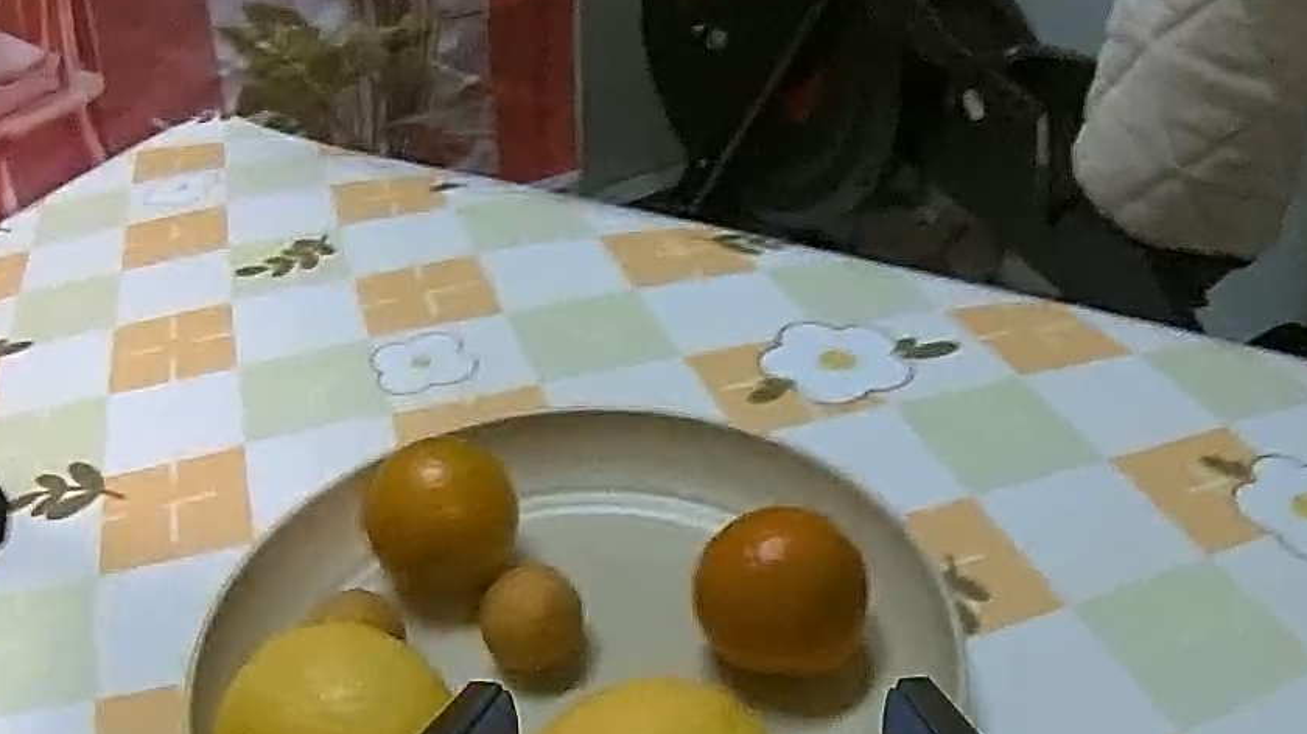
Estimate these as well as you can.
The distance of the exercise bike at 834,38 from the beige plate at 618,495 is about 1.003 meters.
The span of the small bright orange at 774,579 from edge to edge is 0.044 meters.
